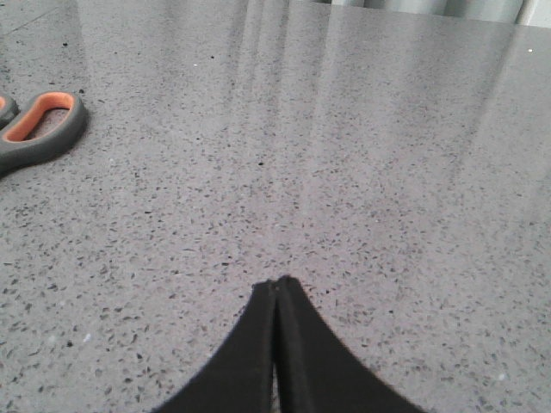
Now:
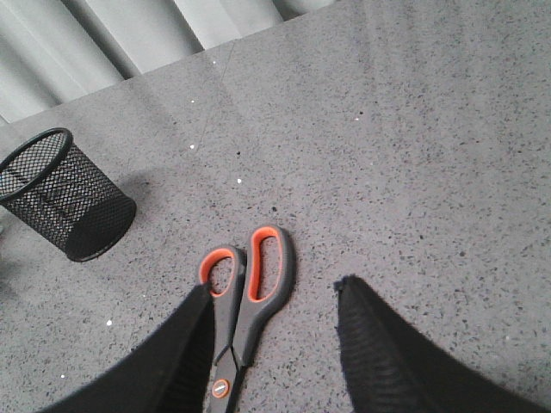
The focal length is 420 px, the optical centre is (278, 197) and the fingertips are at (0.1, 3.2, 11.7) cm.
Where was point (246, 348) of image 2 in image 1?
out of view
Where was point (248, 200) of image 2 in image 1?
[53, 78]
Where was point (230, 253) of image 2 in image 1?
[3, 100]
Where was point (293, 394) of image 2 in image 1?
[10, 234]
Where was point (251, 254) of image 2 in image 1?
[30, 109]
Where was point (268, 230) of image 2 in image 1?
[63, 96]
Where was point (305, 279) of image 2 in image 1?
[86, 147]
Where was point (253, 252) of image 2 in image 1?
[33, 108]
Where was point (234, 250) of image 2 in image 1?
[9, 99]
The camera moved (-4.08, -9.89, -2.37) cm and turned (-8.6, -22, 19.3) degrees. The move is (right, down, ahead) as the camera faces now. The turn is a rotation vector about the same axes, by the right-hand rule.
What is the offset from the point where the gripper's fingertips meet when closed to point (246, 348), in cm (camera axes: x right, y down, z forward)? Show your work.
Same point in image 1: out of view, so can't triangulate
Depth ≈ 26.1 cm
Right of the camera = (x - centre x) · depth / focal length = (246 - 278) · 26.1 / 420 = -2.0 cm
Down from the camera = (y - centre y) · depth / focal length = (348 - 197) · 26.1 / 420 = 9.4 cm
From the fingertips = (right, down, depth) - fingertips = (-2.0, 9.4, 26.1) - (0.1, 3.2, 11.7) = (-2.1, 6.2, 14.4) cm
Between the fingers? no
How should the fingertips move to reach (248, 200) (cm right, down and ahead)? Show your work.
Same point in image 1: (53, 78)
Lens distortion: small
Without the rotation = (53, 78) rotated by (8.6, 22, -19.3) degrees = (192, 78)
Disparity in y = 78 - 200 = -122 px
Pixels from centre = 78 - 197 = -119 px
Depth = (focal length · move down - pixels from centre · move ahead) / disparity = (420 · (-9.89) - (-119) · (-2.37)) / (-122) = (-4153.8 - 282.03) / (-122) = -4435.83 / (-122) = 36.4 cm
Right of the camera = (x - centre x) · depth / focal length = (248 - 278) · 36.4 / 420 = -2.6 cm
Down from the camera = (y - centre y) · depth / focal length = (200 - 197) · 36.4 / 420 = 0.3 cm
From the fingertips = (right, down, depth) - fingertips = (-2.6, 0.3, 36.4) - (0.1, 3.2, 11.7) = (-2.7, -2.9, 24.7) cm
Between the fingers? no
